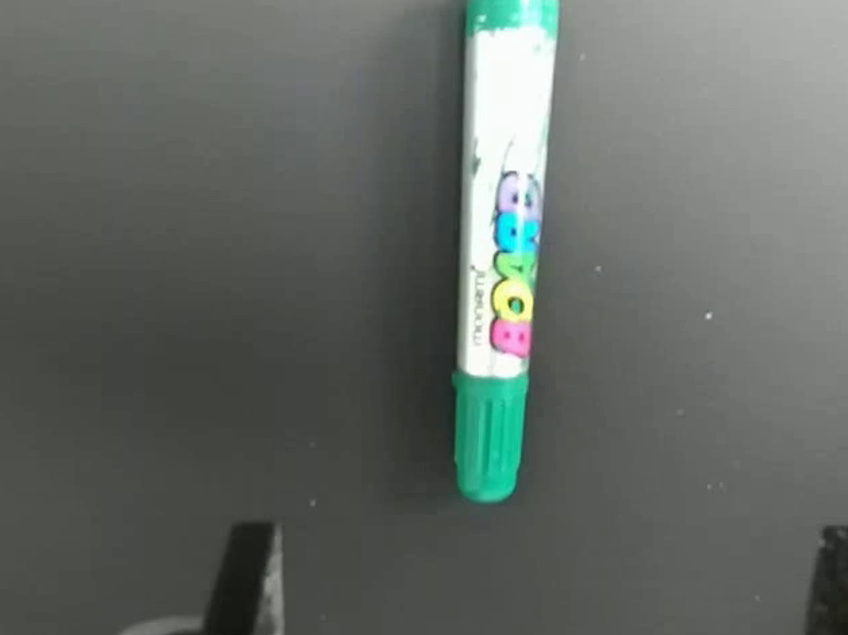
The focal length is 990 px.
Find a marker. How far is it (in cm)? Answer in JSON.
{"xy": [514, 11], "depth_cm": 20.4}
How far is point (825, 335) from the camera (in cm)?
24.8
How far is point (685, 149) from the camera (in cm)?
23.4
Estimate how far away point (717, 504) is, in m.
0.264
